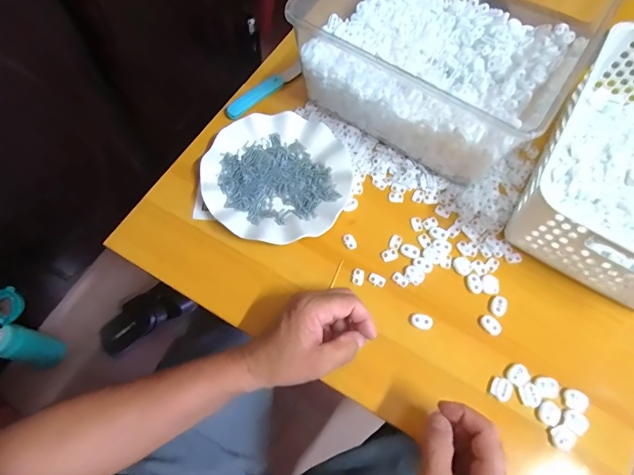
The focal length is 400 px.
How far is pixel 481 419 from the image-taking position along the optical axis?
33.4cm

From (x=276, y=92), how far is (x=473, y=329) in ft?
1.343

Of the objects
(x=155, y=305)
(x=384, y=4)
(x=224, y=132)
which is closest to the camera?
(x=224, y=132)

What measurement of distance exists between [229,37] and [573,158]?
0.732m

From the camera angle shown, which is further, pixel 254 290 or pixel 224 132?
pixel 224 132

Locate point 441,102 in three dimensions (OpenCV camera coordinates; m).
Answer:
(0.147, -0.160, 0.480)

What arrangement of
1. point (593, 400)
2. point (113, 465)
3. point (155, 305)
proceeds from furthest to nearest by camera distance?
1. point (155, 305)
2. point (593, 400)
3. point (113, 465)

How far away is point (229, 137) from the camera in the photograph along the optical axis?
50.9 centimetres

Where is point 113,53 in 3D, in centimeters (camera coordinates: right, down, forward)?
(-33.8, -30.6, 64.6)

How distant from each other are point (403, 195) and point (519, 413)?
10.63 inches

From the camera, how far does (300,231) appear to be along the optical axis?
1.532 feet

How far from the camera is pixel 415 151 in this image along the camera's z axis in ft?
1.678

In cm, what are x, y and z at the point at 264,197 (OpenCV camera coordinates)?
(-6.6, -5.0, 49.1)

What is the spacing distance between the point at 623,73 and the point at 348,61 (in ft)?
1.179

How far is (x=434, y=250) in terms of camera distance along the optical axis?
48.0 centimetres

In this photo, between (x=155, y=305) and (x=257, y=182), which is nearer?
(x=257, y=182)

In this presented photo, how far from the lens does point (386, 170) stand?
0.522 meters

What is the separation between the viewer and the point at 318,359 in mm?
361

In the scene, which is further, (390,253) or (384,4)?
(384,4)

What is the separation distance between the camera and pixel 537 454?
1.324ft

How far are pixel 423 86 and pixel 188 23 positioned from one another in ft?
1.646

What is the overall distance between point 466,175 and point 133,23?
0.591 meters

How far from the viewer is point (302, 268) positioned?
45.6 centimetres
